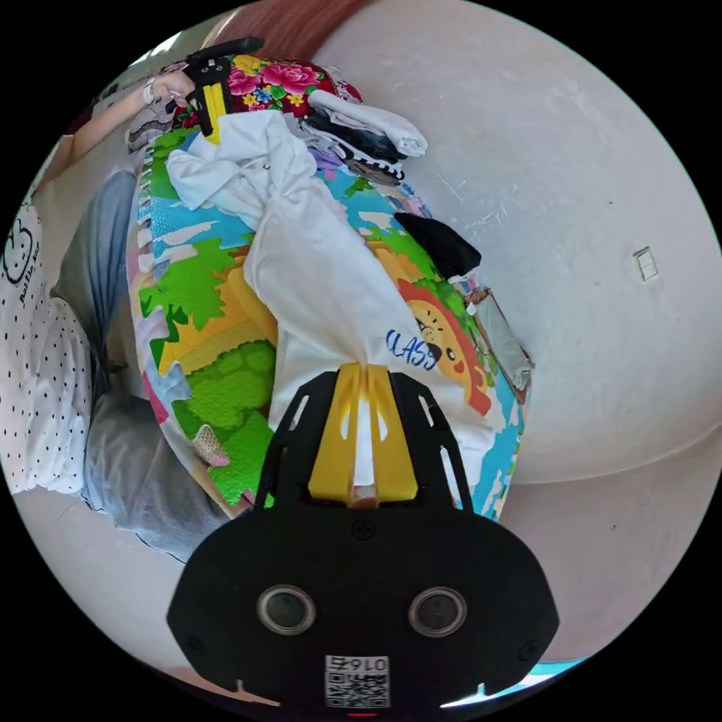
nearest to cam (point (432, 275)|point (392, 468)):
Point (392, 468)
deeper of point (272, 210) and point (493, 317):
Point (493, 317)
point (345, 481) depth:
6 cm
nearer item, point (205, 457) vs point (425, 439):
Point (425, 439)
